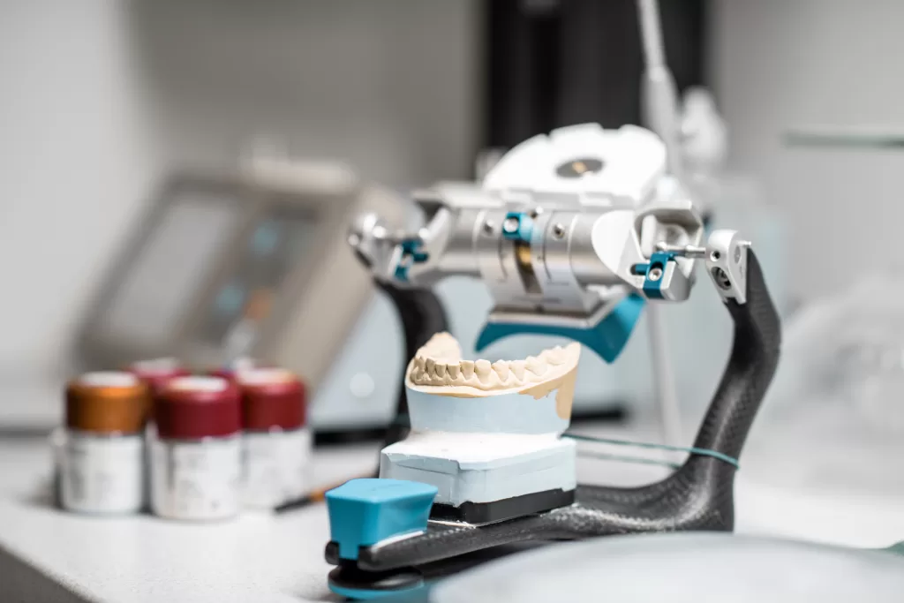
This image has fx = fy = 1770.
<question>At what distance from the camera does the jar with orange lid at (x=104, y=444) appear in m? A rough figure will do.</question>
<answer>0.78 metres</answer>
<question>In the real world, how long is the small blue cap in m? A rough figure will do.</question>
<answer>0.04 metres</answer>
<question>How broad is the jar with red lid at (x=196, y=450) in m? A rough figure will do.</question>
<answer>0.04 metres</answer>
<question>If you measured straight from the black base plate at (x=502, y=507) to the jar with orange lid at (x=104, y=444) with a ruler, what would you get in m? A rough figure will do.</question>
<answer>0.21 metres</answer>
